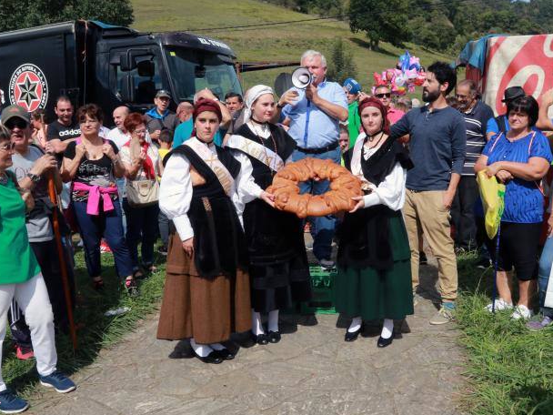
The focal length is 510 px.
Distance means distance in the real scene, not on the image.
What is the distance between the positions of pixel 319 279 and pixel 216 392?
166 centimetres

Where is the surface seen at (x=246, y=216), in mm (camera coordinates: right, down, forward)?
(-258, 73, 4309)

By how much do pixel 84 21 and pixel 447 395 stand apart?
9894 mm

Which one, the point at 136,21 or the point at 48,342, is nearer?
the point at 48,342

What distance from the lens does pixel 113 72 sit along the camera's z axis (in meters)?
10.3

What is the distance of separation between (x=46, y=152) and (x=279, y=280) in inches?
90.2

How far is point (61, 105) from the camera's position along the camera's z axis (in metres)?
5.70

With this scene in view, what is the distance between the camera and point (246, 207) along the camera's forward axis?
431 centimetres

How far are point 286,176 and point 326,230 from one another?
160 cm

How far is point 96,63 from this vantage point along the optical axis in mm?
10443

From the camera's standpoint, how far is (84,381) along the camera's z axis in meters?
3.99

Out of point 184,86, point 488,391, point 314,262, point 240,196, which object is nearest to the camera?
point 488,391

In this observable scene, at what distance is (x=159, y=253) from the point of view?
743 centimetres

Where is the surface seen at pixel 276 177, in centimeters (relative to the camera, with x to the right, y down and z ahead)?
(0, -25, 413)

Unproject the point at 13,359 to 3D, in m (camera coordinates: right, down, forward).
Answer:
(-2.23, 1.29, 4.30)

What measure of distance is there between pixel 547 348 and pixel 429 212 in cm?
146

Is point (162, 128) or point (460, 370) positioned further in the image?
point (162, 128)

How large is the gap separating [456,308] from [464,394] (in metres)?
1.49

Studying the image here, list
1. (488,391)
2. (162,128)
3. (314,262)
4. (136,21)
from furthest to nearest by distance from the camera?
(136,21)
(162,128)
(314,262)
(488,391)

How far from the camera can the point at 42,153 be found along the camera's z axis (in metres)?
4.31

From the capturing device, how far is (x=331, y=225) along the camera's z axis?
5.57 meters

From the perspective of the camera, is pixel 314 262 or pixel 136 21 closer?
pixel 314 262

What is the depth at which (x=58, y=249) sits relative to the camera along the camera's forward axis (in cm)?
430
